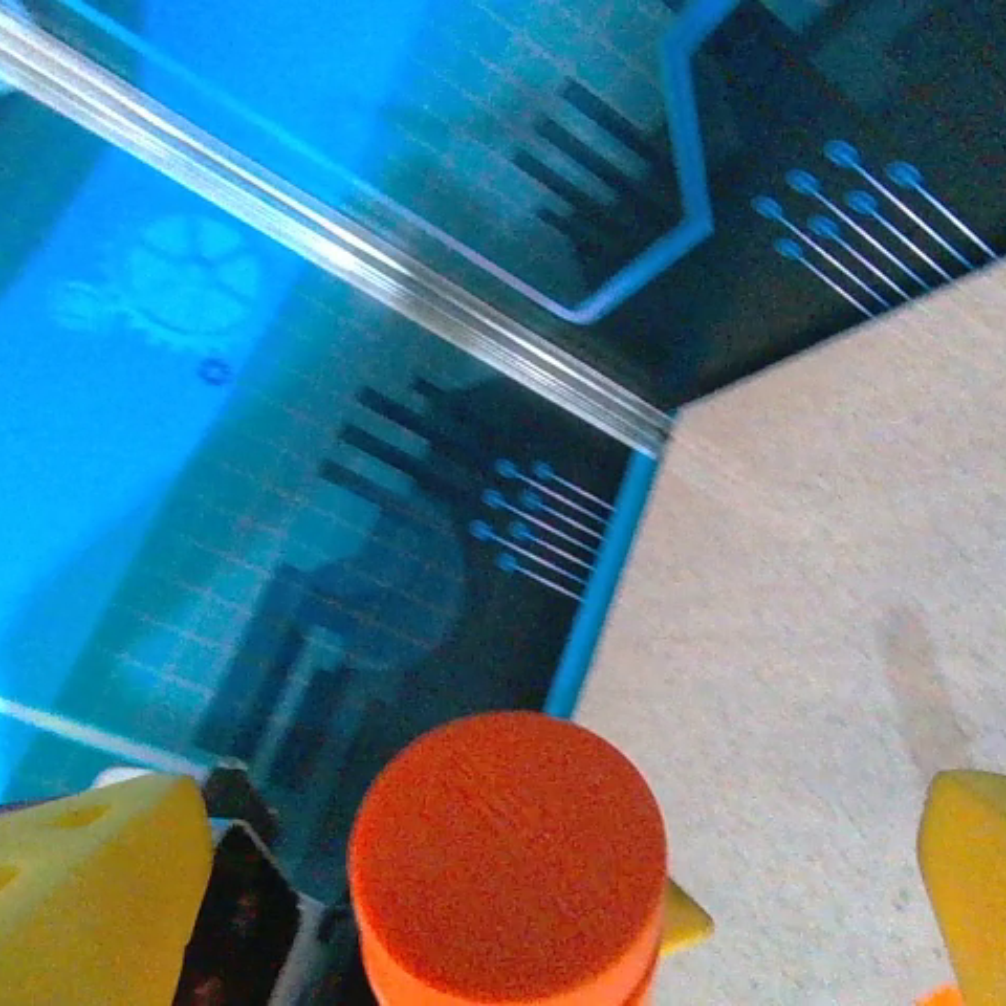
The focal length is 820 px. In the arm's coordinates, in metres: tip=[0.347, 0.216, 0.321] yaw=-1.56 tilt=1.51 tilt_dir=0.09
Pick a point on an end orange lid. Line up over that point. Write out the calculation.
End orange lid: pixel (508, 858)
Spot straight below the gripper: right of the image
Gap right in the image ≈ -0.033 m
Gap up in the image ≈ 0.018 m
Image right, in the arm's axes = (cos(yaw), sin(yaw)) = (cos(-1.56), sin(-1.56)) = (0.011, -1.000)
Image up, in the arm's axes = (-sin(yaw), cos(yaw)) = (1.000, 0.011)
Move = gap right × image right + gap up × image up = -0.033 × (0.011, -1.000) + 0.018 × (1.000, 0.011) = (0.018, 0.033) m
Goal = tip + move = (0.347, 0.216) + (0.018, 0.033) = (0.365, 0.249) m
Distance to move = √(0.018² + 0.033²) = 0.038 m
Lined up before the move (within 0.02 m)? 0.038 ≥ 0.02, so no
